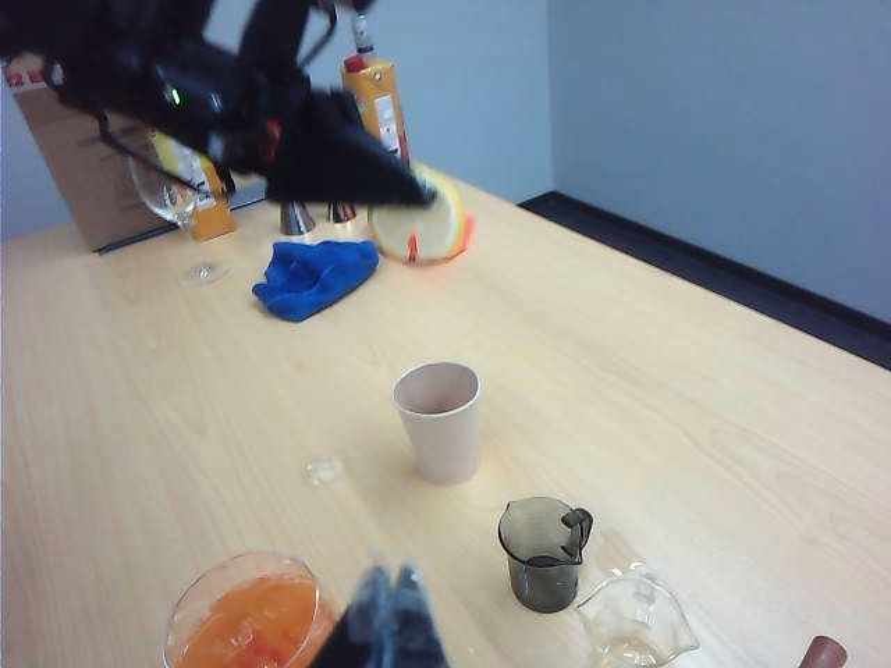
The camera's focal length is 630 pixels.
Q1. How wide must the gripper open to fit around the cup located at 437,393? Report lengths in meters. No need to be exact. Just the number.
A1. 0.06

